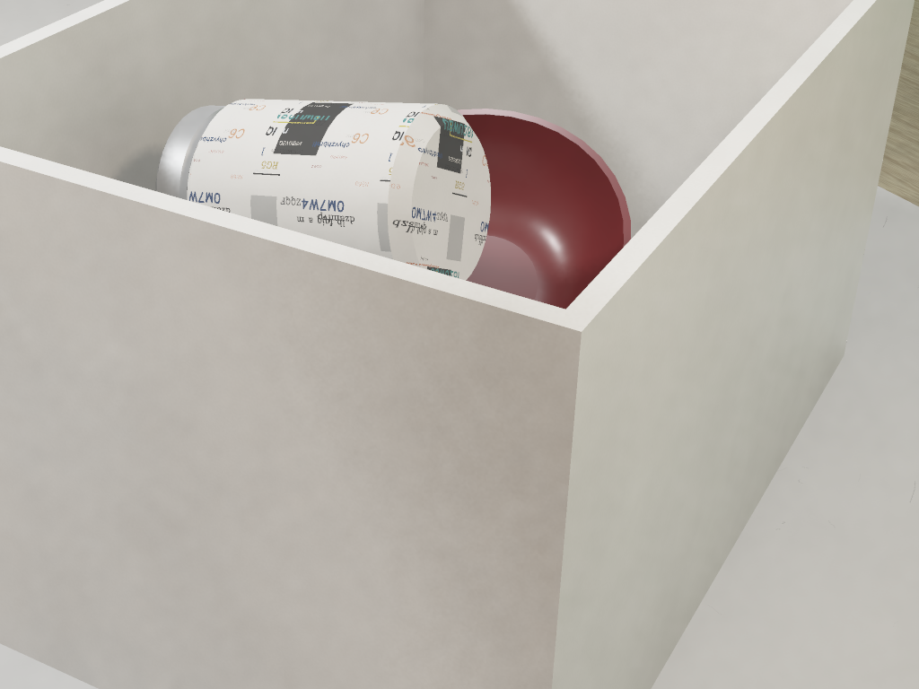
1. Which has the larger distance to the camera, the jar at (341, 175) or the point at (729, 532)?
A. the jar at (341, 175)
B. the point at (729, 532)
B.
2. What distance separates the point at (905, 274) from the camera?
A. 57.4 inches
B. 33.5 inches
B.
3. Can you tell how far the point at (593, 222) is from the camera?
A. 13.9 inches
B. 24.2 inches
B.
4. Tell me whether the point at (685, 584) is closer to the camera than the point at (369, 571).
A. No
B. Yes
A.
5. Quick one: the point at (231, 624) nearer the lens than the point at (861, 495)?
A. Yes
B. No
A.
